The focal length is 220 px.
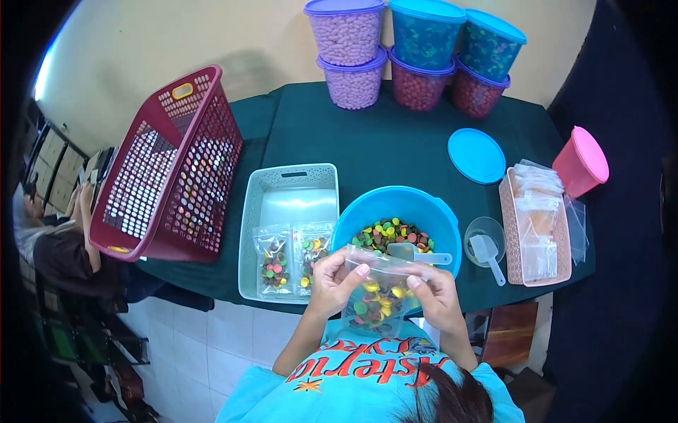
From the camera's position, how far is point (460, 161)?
554 mm

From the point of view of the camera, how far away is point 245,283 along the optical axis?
434mm

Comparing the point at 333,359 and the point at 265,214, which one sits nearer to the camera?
the point at 333,359

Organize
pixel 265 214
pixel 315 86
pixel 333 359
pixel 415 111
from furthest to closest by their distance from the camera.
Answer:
pixel 315 86, pixel 415 111, pixel 265 214, pixel 333 359

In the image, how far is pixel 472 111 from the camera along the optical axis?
59.1 centimetres

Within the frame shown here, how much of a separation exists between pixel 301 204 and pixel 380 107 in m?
0.41

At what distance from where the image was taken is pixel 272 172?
53.5cm

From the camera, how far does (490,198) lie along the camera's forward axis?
0.51m

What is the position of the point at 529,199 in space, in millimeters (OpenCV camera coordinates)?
(480, -13, 412)

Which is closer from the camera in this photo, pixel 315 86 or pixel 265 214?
pixel 265 214

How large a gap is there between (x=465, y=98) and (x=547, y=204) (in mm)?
422

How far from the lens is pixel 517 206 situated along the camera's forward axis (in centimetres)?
41.2

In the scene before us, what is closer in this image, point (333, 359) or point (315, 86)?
point (333, 359)

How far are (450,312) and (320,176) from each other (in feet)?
1.43

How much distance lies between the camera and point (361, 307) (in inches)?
10.69

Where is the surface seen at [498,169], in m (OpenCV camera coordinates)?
(0.465, -0.105, 0.528)

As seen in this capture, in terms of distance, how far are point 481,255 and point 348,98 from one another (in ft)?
1.93

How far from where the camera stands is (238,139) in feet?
2.12

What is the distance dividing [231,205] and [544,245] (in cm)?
93.8

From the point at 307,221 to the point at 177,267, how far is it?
44.3cm

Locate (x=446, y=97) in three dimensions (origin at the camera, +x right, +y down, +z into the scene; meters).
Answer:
(0.353, -0.372, 0.625)

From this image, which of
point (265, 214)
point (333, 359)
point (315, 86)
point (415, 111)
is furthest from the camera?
point (315, 86)

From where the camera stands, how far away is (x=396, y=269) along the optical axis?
233 mm
